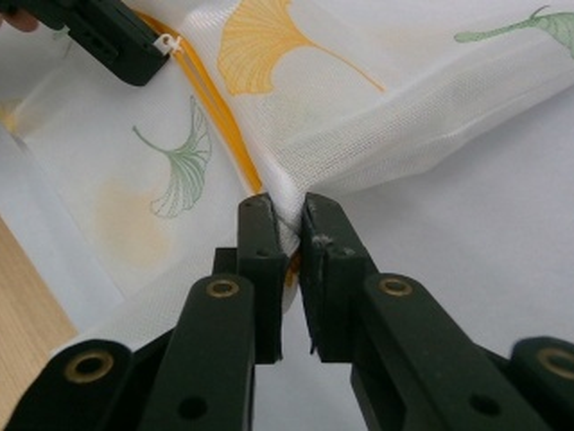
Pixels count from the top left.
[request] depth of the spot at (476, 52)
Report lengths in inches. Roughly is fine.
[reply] 6 in.
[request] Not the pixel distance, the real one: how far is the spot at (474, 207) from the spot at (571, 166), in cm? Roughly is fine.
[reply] 4 cm.
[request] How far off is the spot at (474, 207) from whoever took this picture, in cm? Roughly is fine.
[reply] 16 cm.
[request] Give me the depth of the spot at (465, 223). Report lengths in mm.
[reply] 162 mm.
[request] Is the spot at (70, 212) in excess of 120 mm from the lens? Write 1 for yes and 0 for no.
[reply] 1
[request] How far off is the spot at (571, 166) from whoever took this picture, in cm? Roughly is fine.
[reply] 16 cm.
